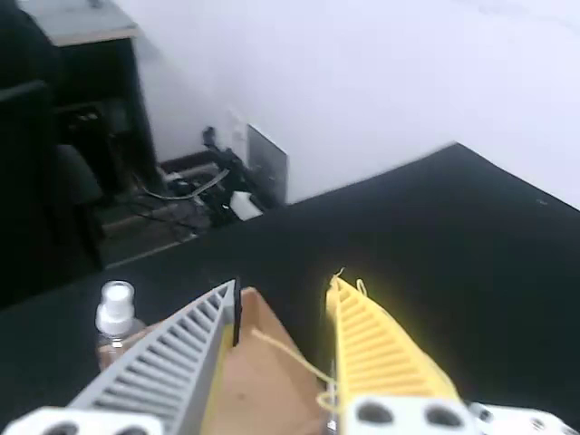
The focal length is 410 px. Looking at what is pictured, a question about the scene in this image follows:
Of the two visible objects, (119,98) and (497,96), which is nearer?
(497,96)

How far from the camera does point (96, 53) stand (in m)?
1.500

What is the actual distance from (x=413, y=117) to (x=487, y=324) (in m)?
0.450

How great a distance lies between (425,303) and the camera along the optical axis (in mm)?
483

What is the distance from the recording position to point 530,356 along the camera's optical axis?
426 mm

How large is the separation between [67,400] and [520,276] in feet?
1.727

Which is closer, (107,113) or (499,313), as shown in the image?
(499,313)

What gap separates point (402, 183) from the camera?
676mm

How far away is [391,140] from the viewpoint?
2.831 feet

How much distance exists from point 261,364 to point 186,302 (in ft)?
0.410

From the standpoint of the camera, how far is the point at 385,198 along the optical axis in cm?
64.5

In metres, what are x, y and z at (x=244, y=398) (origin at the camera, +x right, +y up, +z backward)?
(-0.034, -0.179, -0.397)

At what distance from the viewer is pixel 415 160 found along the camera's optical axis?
2.395 feet

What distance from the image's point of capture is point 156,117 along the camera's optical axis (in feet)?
5.646

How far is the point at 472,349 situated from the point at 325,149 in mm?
709

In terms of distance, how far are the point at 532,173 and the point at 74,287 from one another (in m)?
0.668

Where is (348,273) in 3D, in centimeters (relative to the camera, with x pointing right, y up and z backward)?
(8.7, -7.8, -52.3)

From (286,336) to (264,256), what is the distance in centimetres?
14.3

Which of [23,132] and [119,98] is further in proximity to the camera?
[119,98]

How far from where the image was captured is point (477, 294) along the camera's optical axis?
49.2 cm

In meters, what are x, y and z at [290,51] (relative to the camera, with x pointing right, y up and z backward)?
(0.026, 0.407, -1.047)
